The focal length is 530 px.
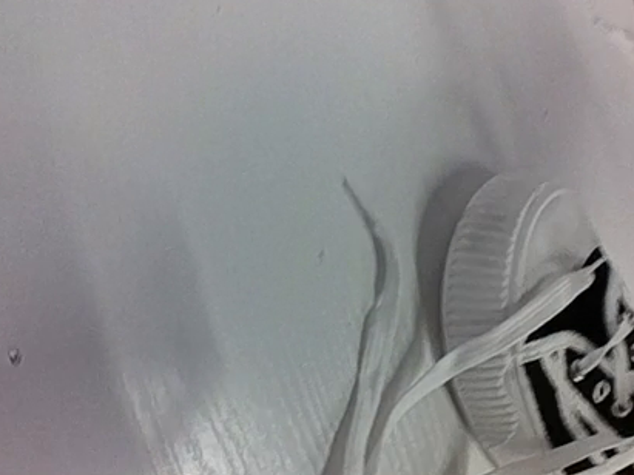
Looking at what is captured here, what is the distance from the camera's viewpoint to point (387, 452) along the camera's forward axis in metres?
0.193

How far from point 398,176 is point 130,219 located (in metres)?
0.108

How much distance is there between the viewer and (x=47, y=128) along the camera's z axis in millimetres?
146

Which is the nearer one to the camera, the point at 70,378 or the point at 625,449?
the point at 70,378

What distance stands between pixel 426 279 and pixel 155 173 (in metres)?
0.116

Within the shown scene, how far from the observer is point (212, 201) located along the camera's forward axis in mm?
171

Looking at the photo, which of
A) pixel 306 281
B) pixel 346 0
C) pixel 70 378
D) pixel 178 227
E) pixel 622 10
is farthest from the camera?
pixel 622 10

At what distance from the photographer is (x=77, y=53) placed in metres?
0.153

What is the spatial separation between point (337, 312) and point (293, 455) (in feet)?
0.177

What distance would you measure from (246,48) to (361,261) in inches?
3.56

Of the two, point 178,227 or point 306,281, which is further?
point 306,281

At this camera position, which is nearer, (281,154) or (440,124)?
(281,154)

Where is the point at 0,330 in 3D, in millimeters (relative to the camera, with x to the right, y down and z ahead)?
(-92, 27, 133)

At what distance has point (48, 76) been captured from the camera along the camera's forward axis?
0.147 meters

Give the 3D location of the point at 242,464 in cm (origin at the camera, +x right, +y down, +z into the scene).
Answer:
(-2.6, 7.6, 16.4)

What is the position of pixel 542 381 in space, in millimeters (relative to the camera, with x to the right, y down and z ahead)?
(87, 56, 186)

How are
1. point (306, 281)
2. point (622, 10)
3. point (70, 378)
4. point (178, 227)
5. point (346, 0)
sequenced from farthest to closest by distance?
point (622, 10), point (346, 0), point (306, 281), point (178, 227), point (70, 378)

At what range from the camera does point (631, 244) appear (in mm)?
310

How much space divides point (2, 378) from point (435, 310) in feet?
0.537

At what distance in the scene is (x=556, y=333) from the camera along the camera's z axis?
190mm

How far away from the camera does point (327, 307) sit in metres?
0.188

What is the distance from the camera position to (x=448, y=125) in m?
0.230

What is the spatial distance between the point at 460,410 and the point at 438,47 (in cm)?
16.8
